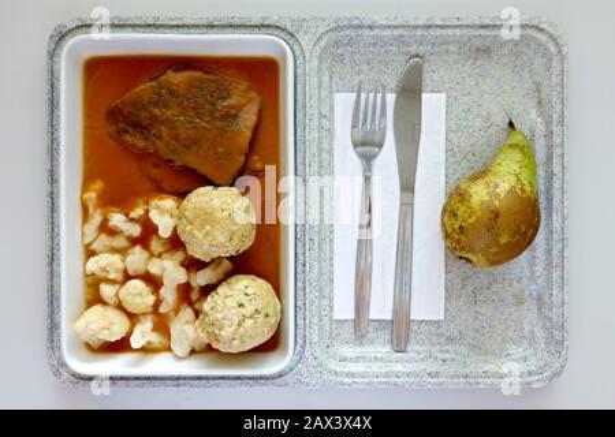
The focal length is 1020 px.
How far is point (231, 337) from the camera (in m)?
0.69
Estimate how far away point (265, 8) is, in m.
0.75
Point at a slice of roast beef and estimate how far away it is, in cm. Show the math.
Position in the image: (189, 120)
Edges: (108, 111), (253, 130)
Apparent span = sqrt((253 - 108)^2 + (130 - 111)^2) = 146 px
Physical span ≈ 10.4 cm
Depth = focal length * physical span / apparent span = 1020 * 10.4 / 146 = 72.7 cm
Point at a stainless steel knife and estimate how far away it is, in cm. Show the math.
Position in the image: (406, 194)
Edges: (401, 350), (414, 58)
Apparent span = sqrt((414 - 401)^2 + (350 - 58)^2) = 292 px
Physical span ≈ 21.3 cm
Depth = focal length * physical span / apparent span = 1020 * 21.3 / 292 = 74.4 cm
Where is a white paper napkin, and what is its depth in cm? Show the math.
Position in the image: (388, 217)
Edges: (388, 318), (394, 94)
Apparent span = sqrt((394 - 388)^2 + (318 - 94)^2) = 224 px
Physical span ≈ 16.4 cm
Depth = focal length * physical span / apparent span = 1020 * 16.4 / 224 = 74.7 cm
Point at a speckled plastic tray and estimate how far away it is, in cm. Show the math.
Position in the image: (479, 108)
Edges: (114, 18), (565, 333)
Apparent span = sqrt((565 - 114)^2 + (333 - 18)^2) = 550 px
Physical span ≈ 40.3 cm
Depth = focal length * physical span / apparent span = 1020 * 40.3 / 550 = 74.7 cm
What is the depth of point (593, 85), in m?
0.76
